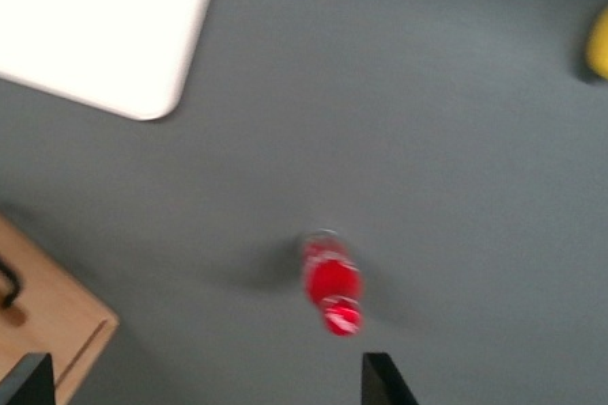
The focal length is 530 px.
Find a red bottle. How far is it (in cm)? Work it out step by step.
Location: (332, 277)
Endpoints: (309, 296), (357, 269)
Size in the image = sqrt((357 - 309)^2 + (296 - 269)^2) = 55 px
Physical size: about 5.4 cm
Distance = focal length * physical size / size in the image = 530 * 5.4 / 55 = 52.0 cm
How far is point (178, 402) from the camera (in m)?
0.66
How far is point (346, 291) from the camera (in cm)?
46.7
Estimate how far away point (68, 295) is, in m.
0.59
